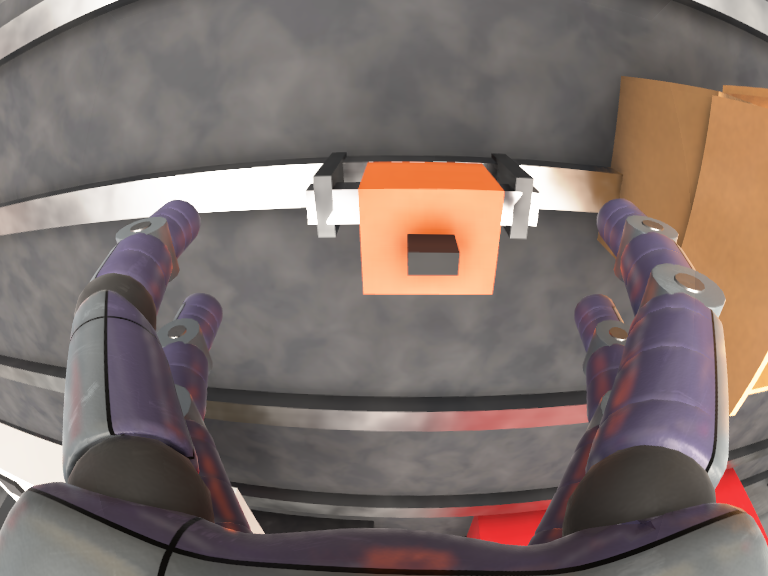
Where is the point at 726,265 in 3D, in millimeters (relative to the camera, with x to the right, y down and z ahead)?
(156, -10, 133)

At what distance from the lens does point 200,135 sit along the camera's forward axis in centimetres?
25.4

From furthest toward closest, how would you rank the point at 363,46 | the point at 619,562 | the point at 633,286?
1. the point at 363,46
2. the point at 633,286
3. the point at 619,562

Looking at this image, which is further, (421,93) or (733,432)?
(733,432)

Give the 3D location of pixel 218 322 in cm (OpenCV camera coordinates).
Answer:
(-7.2, 1.5, 16.2)

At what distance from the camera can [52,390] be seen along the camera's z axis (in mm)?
430

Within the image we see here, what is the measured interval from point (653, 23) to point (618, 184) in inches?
5.07

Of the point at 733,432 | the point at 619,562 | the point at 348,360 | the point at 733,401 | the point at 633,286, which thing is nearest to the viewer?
the point at 619,562

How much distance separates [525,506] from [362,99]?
52.2cm

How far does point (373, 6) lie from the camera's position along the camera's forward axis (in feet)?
0.681

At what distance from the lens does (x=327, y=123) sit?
0.820ft

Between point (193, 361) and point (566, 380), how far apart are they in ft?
1.148

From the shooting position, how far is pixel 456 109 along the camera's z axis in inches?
9.50

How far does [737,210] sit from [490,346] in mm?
243

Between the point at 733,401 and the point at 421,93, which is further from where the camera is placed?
the point at 421,93

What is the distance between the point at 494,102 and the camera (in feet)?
0.778

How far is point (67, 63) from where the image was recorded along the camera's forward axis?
215 mm

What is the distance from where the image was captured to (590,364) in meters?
0.128

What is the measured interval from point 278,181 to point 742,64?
0.387 m

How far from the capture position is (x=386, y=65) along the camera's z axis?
0.749ft

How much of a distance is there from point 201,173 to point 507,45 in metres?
0.225

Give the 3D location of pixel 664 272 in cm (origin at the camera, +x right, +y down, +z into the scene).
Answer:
(6.8, -0.4, 8.0)

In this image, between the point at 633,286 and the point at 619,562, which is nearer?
the point at 619,562
